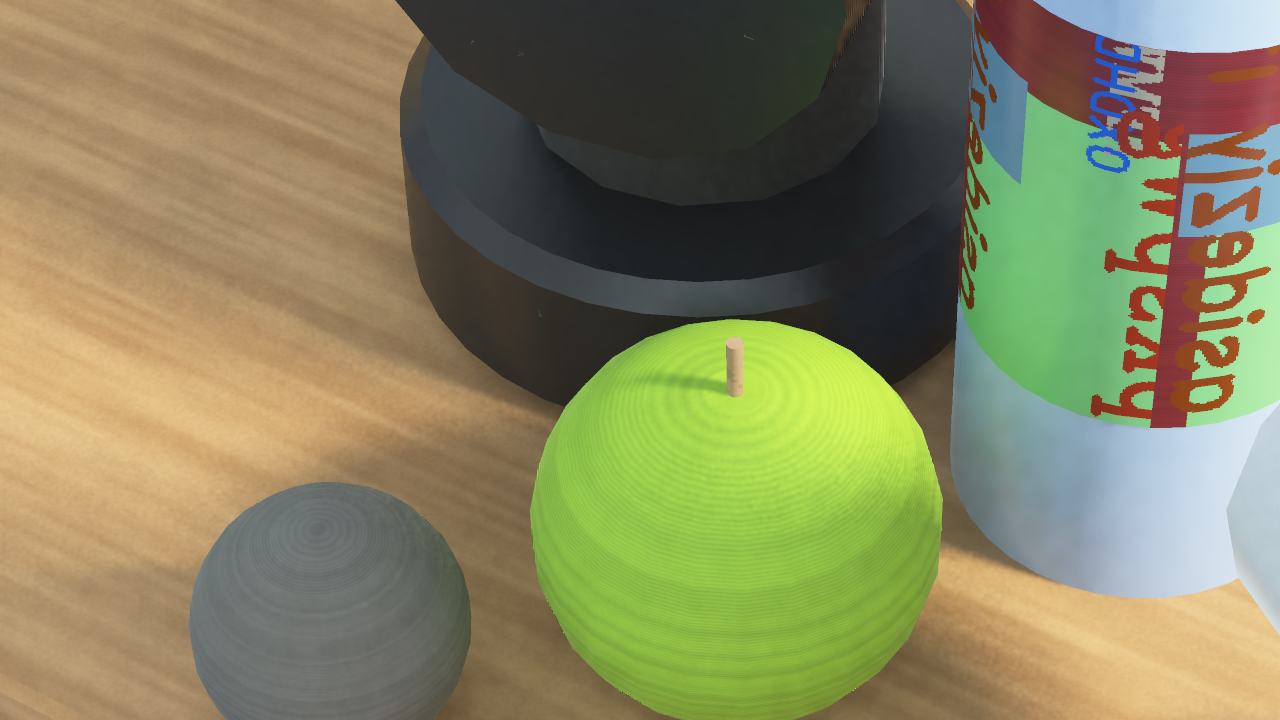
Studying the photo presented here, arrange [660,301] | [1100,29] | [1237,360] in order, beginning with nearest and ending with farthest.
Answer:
[1100,29] → [1237,360] → [660,301]

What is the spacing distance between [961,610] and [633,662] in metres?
0.068

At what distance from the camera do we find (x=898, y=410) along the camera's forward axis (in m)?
0.530

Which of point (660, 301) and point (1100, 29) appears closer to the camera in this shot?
point (1100, 29)

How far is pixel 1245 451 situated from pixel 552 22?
12.5cm

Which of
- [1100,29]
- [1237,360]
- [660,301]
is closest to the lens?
[1100,29]

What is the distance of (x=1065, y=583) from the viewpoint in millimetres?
567

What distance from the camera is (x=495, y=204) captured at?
1.909ft

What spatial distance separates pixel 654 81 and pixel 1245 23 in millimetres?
103

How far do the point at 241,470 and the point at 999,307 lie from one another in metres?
0.134

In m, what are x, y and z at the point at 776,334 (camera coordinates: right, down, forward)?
(0.021, -0.004, 0.532)

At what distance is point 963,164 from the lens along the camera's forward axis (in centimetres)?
58.6

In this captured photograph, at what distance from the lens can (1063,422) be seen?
54.2 cm

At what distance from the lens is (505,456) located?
0.590 meters

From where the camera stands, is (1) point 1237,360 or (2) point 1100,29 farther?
(1) point 1237,360

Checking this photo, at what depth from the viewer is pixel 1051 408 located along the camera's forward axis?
54.1cm

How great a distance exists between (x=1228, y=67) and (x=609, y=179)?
0.131 meters

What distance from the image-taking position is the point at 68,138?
2.126ft

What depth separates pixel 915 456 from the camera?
0.527m

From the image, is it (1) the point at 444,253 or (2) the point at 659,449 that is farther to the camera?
(1) the point at 444,253

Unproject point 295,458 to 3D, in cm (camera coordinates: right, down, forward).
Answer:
(-5.8, 1.6, 59.1)

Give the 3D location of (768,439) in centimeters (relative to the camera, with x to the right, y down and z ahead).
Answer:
(1.9, 1.2, 51.4)

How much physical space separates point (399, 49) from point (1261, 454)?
0.258m
